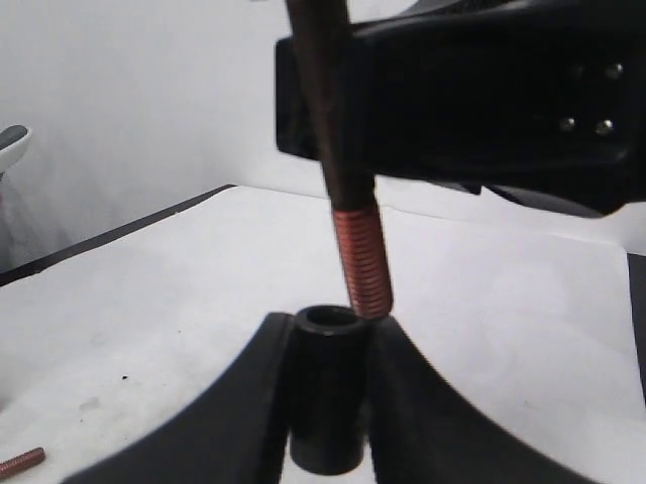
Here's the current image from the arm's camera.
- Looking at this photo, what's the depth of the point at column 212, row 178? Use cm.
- Roughly 91.9 cm.
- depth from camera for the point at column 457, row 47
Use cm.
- Around 8.6 cm.
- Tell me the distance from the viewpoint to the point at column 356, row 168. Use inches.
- Estimated at 3.6 in.
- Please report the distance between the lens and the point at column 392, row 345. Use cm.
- Close to 10.0 cm.
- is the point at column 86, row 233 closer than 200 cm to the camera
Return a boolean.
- True
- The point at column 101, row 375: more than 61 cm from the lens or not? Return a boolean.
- False
